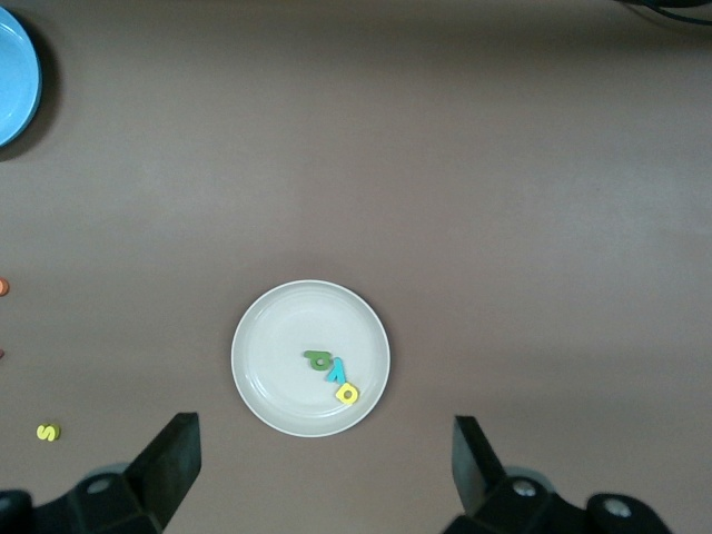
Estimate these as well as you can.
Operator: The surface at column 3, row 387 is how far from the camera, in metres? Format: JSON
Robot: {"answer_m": 0.576}
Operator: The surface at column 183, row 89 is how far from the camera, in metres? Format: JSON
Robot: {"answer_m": 0.553}
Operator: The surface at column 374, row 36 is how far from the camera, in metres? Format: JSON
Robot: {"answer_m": 0.543}
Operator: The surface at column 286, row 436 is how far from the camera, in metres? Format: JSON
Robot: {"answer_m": 0.564}
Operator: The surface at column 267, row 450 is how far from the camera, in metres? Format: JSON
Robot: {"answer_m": 0.565}
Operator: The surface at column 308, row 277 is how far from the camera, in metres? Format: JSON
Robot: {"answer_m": 0.555}
